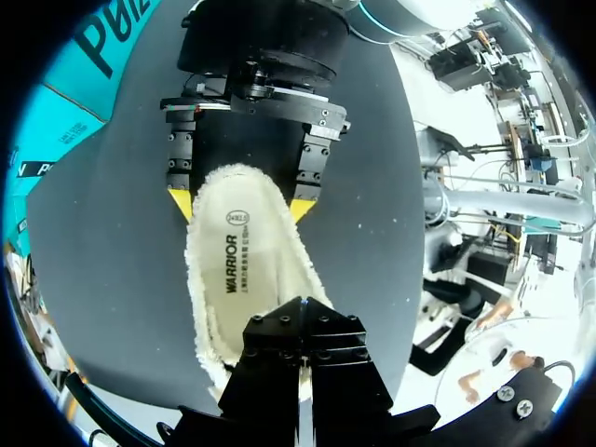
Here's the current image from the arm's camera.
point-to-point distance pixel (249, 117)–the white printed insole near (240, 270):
14 centimeters.
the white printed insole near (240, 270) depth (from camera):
15 centimeters.
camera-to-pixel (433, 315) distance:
148 centimeters.
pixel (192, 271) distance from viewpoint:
11 centimeters.
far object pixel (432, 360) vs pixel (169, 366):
Pixel (432, 360).
